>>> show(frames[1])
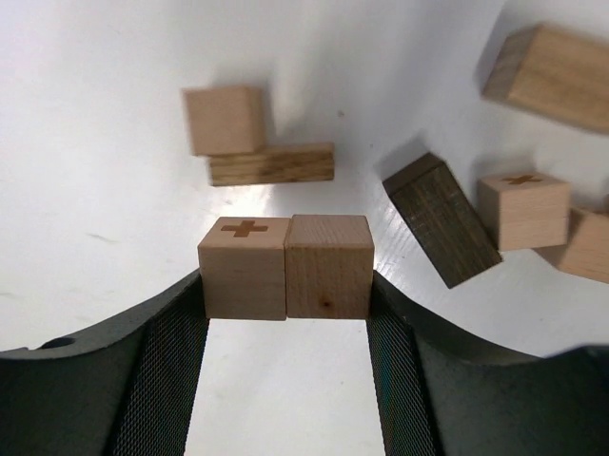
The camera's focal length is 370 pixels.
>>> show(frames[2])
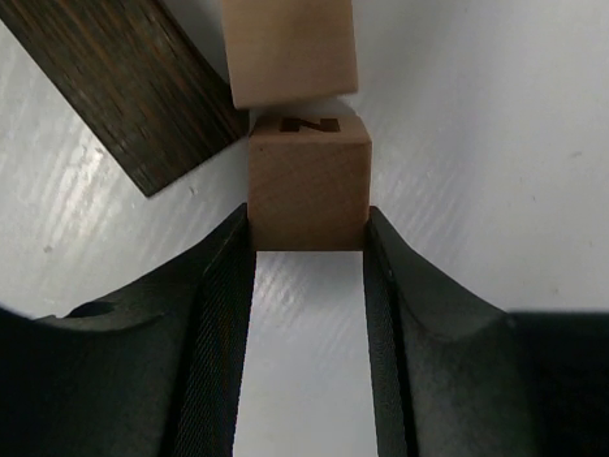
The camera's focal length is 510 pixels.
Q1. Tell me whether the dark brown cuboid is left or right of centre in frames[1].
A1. Right.

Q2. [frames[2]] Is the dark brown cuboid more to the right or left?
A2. Left.

